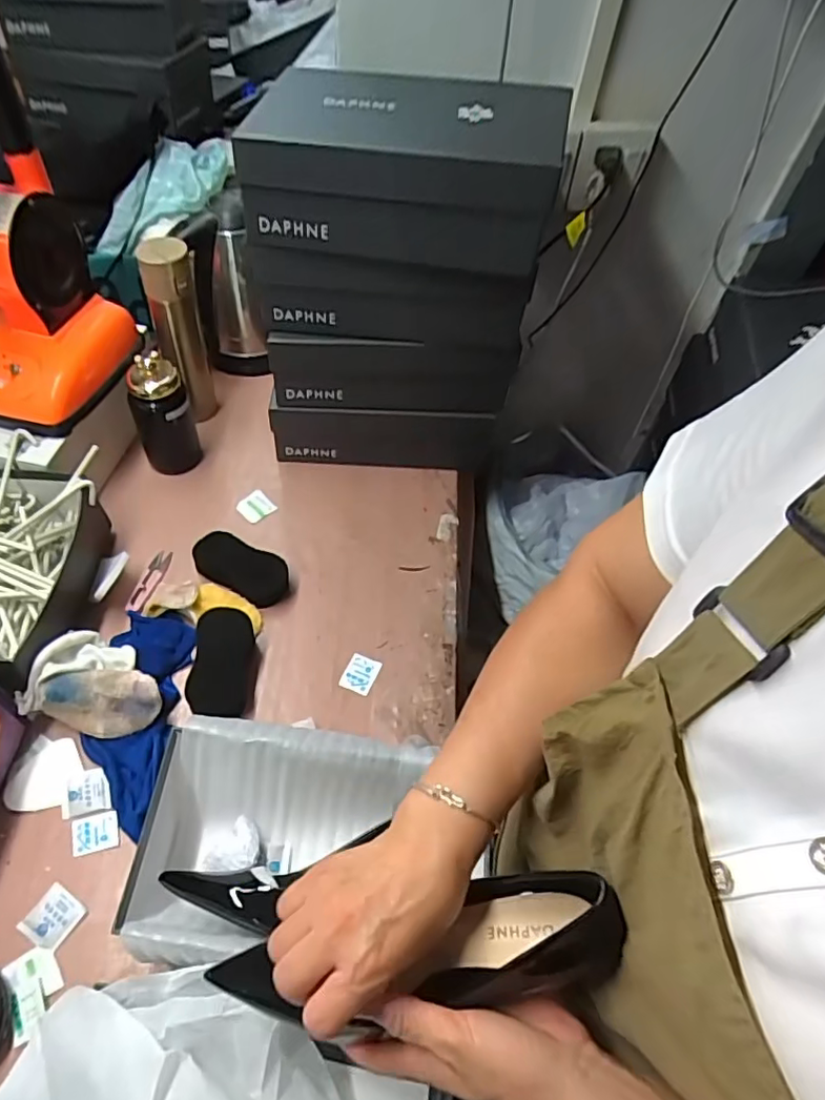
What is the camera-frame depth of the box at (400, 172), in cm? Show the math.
Opposite edges: (232, 154), (559, 181)
Actual size parallel to the image plane ≈ 33.3 cm
Size in pixels = sqrt((559 - 232)^2 + (181 - 154)^2) = 328 px
Focal length ≈ 610 px
Depth = focal length * actual size / size in pixels = 610 * 33.3 / 328 = 61.9 cm
